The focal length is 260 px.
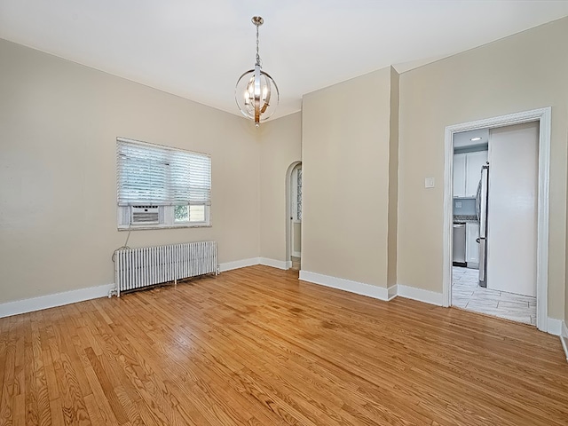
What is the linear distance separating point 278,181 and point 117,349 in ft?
13.3

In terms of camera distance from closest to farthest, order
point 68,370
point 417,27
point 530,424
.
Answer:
1. point 530,424
2. point 68,370
3. point 417,27

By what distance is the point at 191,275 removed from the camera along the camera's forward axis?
15.3ft

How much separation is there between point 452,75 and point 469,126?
720 millimetres

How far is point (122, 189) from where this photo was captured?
13.1 ft

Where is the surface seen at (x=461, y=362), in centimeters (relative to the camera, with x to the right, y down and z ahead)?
(149, 125, 220)

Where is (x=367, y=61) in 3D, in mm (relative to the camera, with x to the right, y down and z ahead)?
(1127, -2033, 3535)

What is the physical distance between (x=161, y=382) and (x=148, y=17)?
10.9 ft

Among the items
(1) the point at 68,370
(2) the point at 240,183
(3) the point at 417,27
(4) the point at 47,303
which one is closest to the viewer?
(1) the point at 68,370

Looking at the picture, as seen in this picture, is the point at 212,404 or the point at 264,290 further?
the point at 264,290

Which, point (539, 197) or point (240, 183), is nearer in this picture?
point (539, 197)

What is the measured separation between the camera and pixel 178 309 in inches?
133

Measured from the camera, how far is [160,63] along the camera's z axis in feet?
11.6

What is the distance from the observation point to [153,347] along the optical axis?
244 centimetres

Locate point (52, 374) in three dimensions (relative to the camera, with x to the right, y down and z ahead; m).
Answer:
(-1.79, 1.25, 2.04)

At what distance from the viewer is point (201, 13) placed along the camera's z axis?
8.58 feet

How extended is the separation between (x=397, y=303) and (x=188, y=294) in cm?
301

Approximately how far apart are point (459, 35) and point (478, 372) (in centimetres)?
341

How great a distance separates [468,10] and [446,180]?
1819 mm

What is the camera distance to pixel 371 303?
3.56 meters

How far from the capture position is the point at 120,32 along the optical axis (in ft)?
9.50

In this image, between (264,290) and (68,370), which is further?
(264,290)

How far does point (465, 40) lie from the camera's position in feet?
10.0
